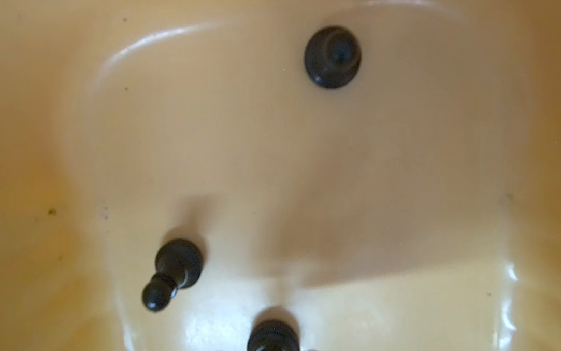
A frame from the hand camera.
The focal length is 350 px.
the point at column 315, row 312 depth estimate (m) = 0.12
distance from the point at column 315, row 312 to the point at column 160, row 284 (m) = 0.05
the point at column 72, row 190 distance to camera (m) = 0.11
